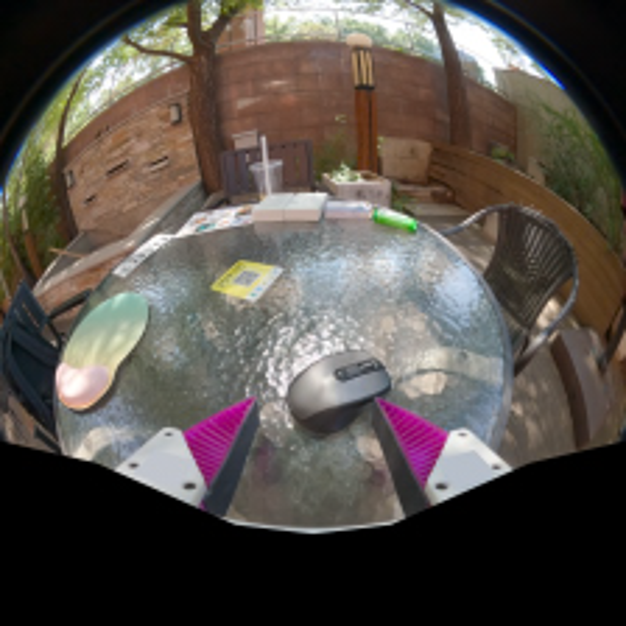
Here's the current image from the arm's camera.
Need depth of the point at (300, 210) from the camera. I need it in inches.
19.3 in.
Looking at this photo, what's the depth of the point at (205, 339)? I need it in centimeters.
27.5 cm.
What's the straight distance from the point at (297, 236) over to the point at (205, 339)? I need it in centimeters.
26.8 cm.
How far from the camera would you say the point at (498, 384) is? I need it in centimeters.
19.8 cm.
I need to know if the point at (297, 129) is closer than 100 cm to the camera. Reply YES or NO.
NO.
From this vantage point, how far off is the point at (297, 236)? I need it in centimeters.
44.8 cm.
